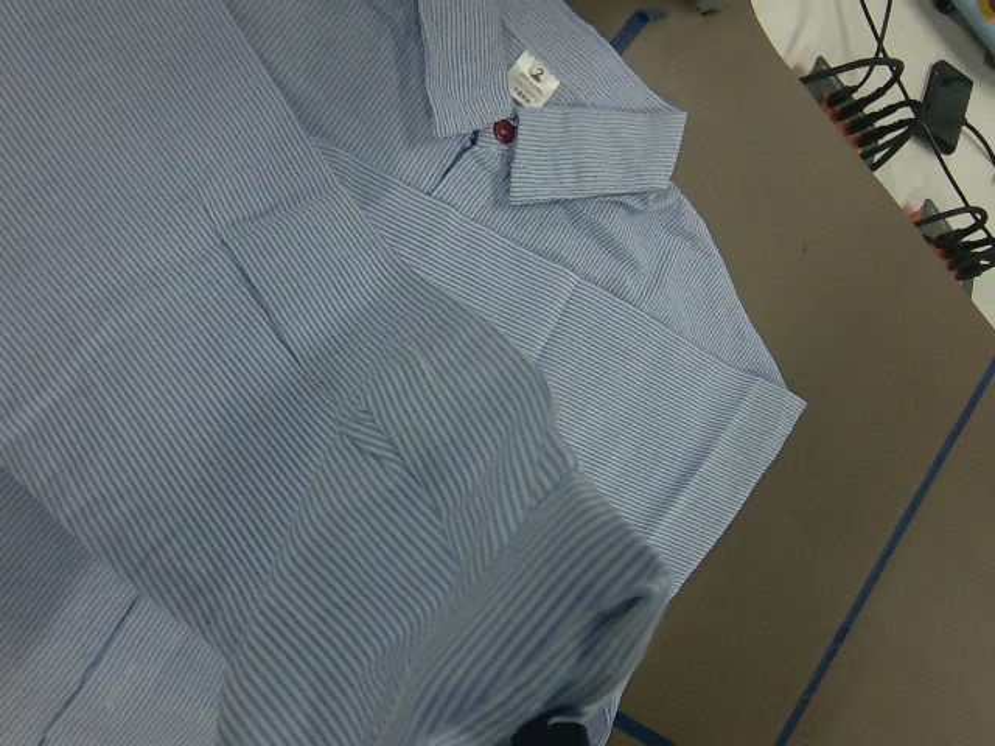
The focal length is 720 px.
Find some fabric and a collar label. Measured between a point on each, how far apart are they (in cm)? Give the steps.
Fabric: pixel (305, 451), depth ≈ 34.3 cm
Collar label: pixel (534, 84), depth ≈ 38.8 cm
Offset in the image plane ≈ 22.2 cm
Depth offset = 38.8 - 34.3 = 4.5 cm
Total distance = sqrt(offset in the image plane^2 + depth offset^2) = sqrt(22.2^2 + 4.5^2) = 22.7 cm
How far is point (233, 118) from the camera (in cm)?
32.9
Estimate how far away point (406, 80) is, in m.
0.361
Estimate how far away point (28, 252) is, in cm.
30.1
